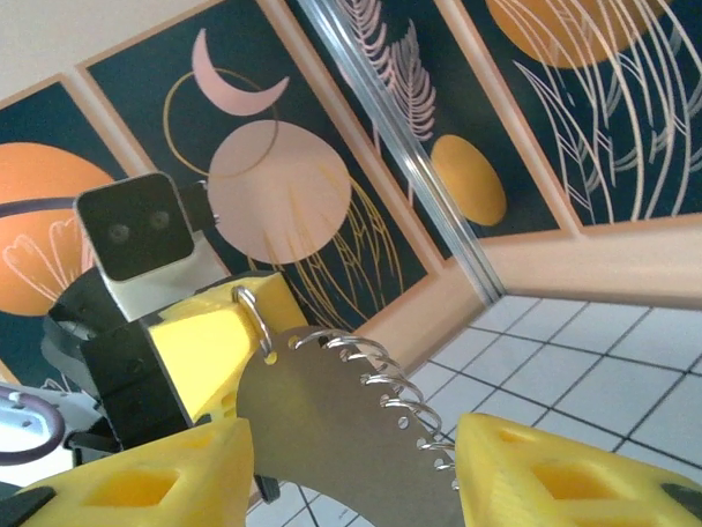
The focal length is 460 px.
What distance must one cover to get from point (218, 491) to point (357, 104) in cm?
85.1

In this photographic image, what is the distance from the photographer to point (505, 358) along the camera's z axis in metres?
0.68

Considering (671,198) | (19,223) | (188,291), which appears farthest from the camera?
(19,223)

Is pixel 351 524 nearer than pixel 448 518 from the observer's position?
No

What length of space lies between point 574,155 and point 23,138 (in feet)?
2.59

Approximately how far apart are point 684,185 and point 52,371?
87.9cm

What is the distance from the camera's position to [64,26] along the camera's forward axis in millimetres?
699

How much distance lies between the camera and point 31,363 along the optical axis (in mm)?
680

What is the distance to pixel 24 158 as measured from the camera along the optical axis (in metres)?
0.68

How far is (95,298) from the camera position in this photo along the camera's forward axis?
25.5cm

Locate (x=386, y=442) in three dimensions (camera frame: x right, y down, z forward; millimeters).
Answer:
(11, 54, 138)

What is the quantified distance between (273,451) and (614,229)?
0.60 m

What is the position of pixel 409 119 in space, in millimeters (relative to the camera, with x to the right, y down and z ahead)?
(106, -261, 835)

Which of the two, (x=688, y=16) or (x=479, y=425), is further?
(x=688, y=16)

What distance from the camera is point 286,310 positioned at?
15.4 centimetres

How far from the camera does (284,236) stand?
810 millimetres

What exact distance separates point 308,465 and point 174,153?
71.9 cm

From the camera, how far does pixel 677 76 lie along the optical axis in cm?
43.7

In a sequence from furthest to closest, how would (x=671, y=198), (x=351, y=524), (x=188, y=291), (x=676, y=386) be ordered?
(x=351, y=524) > (x=671, y=198) > (x=676, y=386) > (x=188, y=291)

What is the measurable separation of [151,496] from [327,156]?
2.623 ft

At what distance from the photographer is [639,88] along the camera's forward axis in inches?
18.59

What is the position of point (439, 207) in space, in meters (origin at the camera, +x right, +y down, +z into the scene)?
(0.169, -0.107, 0.880)
